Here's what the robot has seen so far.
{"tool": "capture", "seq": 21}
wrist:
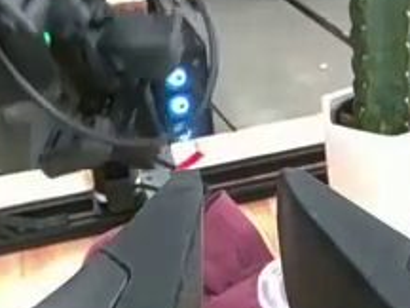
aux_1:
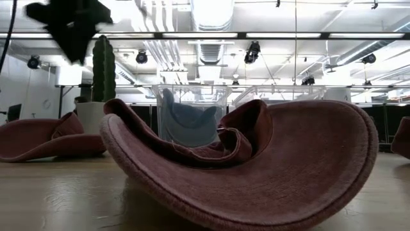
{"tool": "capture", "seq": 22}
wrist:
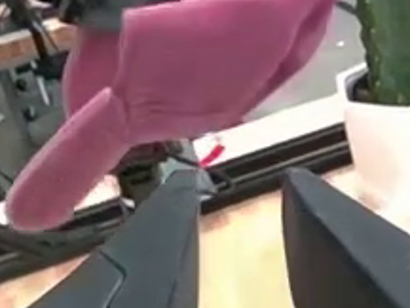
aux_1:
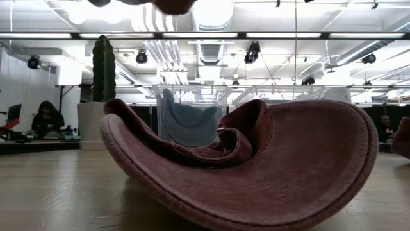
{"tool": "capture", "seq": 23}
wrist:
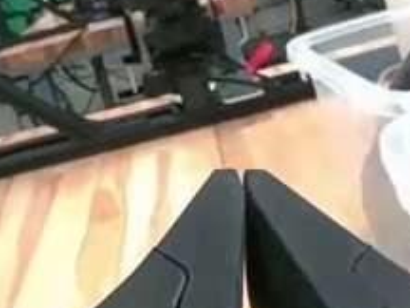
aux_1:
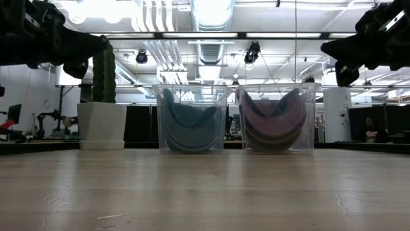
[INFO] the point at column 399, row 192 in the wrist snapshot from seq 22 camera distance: 664 mm.
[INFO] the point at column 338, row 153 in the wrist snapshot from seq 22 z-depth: 795 mm.
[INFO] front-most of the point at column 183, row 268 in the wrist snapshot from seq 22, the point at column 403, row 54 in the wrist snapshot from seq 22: The point at column 183, row 268 in the wrist snapshot from seq 22.
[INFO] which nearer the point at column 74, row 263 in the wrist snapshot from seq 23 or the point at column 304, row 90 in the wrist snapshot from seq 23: The point at column 74, row 263 in the wrist snapshot from seq 23.
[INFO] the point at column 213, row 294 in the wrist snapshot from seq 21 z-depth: 627 mm.
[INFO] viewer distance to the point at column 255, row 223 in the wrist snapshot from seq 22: 732 mm.
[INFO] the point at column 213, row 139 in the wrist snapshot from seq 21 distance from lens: 919 mm.
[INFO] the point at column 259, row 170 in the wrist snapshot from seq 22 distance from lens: 816 mm.
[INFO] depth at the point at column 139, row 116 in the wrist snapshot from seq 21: 502 mm.
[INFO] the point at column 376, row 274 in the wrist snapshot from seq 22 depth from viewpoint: 71 mm.
